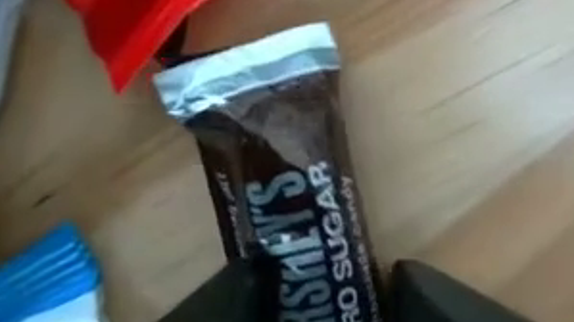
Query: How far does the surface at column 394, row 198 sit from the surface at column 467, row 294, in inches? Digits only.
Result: 1
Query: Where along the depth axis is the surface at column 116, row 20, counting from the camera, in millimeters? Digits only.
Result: 100
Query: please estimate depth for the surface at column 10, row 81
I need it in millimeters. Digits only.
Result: 112
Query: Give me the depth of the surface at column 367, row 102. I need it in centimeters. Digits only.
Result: 11
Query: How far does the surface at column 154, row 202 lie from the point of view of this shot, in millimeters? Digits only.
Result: 112
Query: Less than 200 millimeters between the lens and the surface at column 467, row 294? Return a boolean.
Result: true
